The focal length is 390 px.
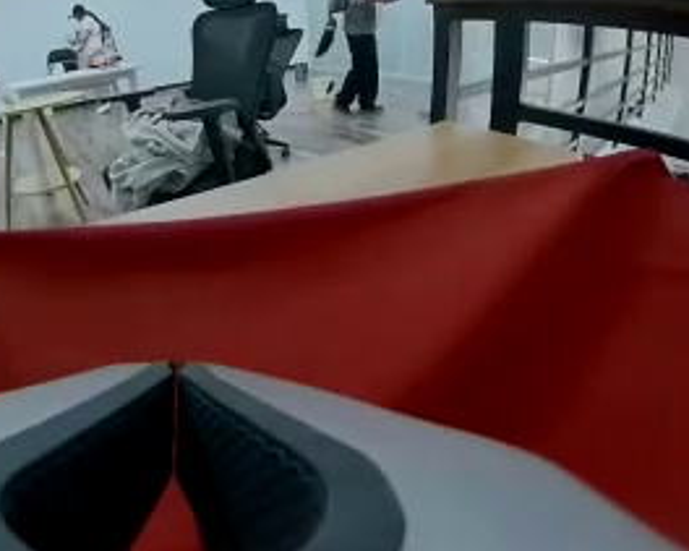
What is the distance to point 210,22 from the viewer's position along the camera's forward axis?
1.327m

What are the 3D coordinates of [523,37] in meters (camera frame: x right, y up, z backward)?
(0.372, 0.415, -0.703)

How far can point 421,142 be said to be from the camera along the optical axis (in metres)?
0.666

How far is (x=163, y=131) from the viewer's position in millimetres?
1106

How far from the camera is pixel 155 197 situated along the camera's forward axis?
3.618 ft

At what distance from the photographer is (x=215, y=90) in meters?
1.371

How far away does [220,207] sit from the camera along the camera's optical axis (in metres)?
0.448

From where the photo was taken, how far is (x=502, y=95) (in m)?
0.783

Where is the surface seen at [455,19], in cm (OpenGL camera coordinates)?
(26.8, 50.3, -76.0)

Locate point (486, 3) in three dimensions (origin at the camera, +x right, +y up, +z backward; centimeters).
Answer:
(31.5, 49.1, -69.5)

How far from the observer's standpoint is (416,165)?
0.572 meters

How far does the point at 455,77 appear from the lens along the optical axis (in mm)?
866
